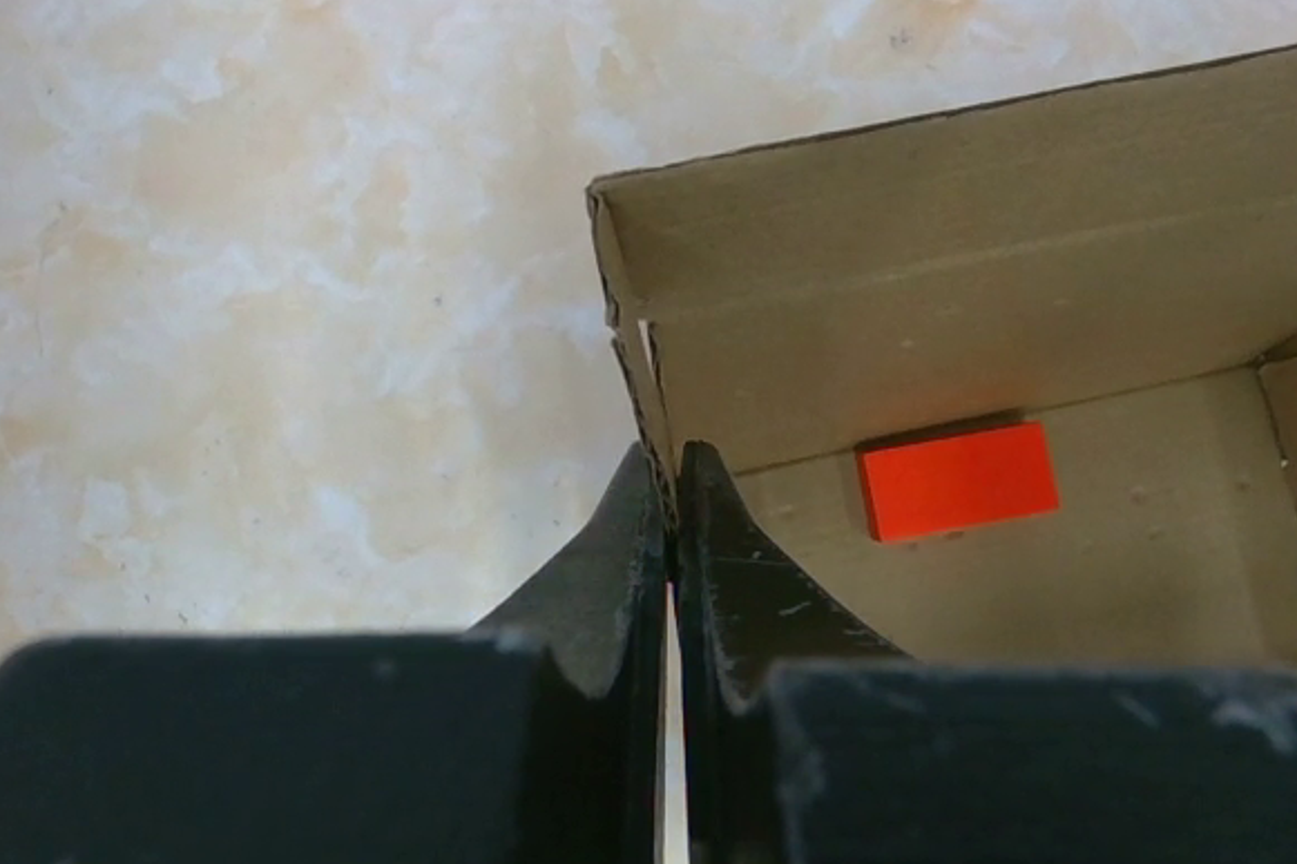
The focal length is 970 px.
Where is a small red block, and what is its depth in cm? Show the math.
Position in the image: (958, 481)
Opposite edges: (866, 498), (1052, 464)
Span in the image = √((1052 - 866)² + (498 - 464)²) = 189 px
Actual span ≈ 5.2 cm
Distance from the camera = focal length · actual span / span in the image = 970 · 5.2 / 189 = 26.7 cm
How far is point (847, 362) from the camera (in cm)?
19.7
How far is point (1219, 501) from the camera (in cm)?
27.5
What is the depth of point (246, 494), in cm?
26.9
